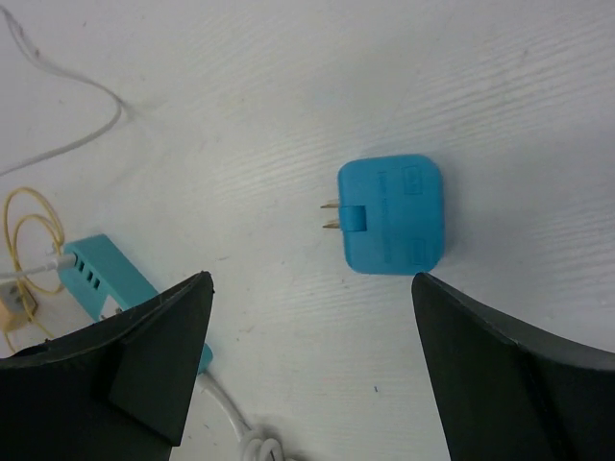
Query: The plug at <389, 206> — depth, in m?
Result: 0.200 m
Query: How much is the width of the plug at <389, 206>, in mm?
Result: 58 mm
